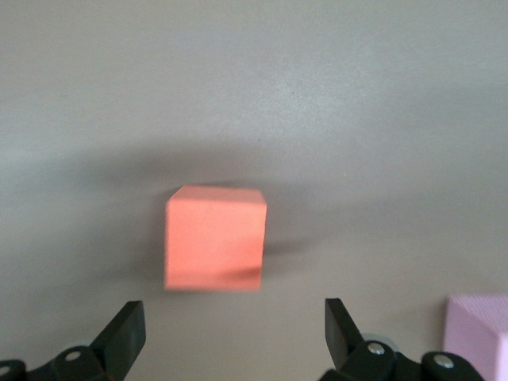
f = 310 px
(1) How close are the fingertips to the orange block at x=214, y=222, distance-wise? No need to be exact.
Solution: roughly 55 mm
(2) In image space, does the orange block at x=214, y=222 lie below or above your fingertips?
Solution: The orange block at x=214, y=222 appears above the fingertips in the photo.
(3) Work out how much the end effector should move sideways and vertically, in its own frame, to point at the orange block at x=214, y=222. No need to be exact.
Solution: Move 15 mm left and 36 mm up.
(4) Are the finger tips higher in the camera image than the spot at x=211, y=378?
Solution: Yes.
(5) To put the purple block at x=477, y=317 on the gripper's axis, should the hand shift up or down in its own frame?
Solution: It's down.
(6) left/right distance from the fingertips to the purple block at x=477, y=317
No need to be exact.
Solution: That's 195 mm right.
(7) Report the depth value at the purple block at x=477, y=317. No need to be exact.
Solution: About 253 mm from the camera.
